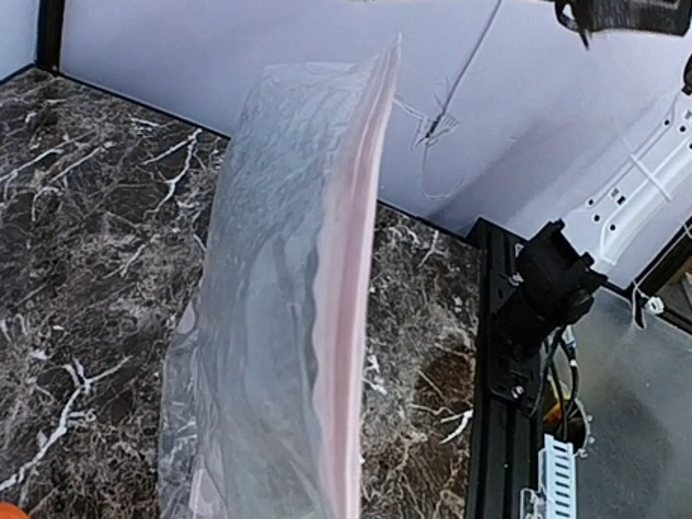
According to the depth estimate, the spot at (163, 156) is 23.2 in from the camera.
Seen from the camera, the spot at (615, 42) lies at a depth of 21.4 in.
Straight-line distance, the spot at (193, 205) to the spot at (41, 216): 6.5 in.
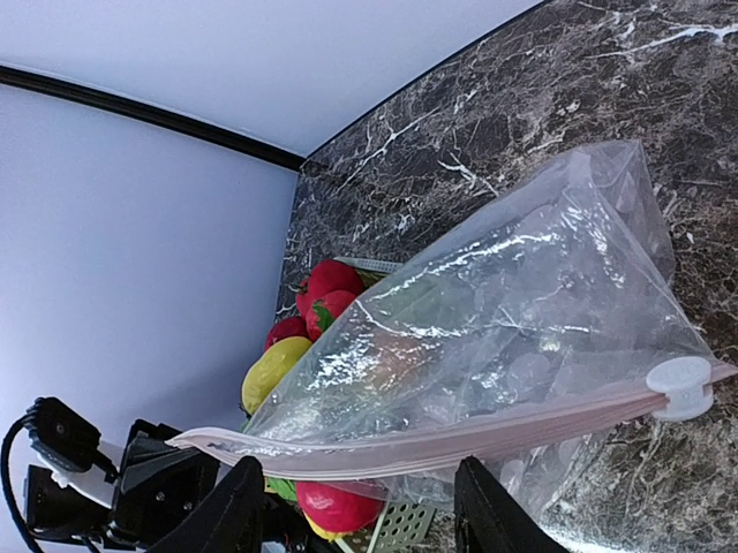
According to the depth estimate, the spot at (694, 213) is 8.5 in from the camera.
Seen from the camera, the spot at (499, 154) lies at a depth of 15.7 in.
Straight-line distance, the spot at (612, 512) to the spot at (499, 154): 14.2 in.
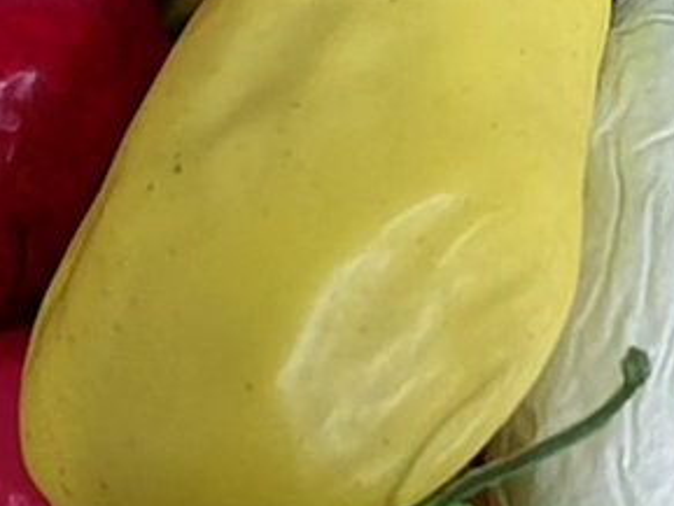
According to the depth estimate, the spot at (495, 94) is 3.5 in from the camera.
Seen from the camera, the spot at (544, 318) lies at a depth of 3.7 in.
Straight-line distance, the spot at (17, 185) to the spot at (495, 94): 2.4 in.
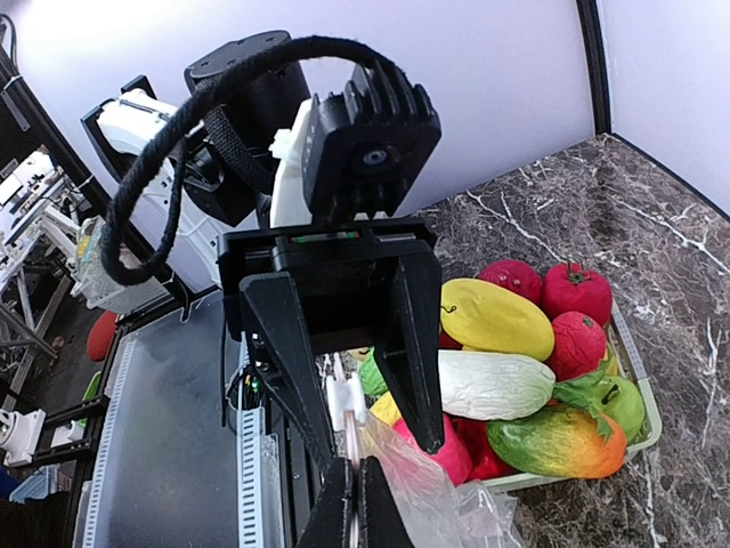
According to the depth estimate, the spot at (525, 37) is 22.9 in from the camera.
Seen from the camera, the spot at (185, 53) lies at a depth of 20.6 in.
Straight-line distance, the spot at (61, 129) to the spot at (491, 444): 32.0 in.
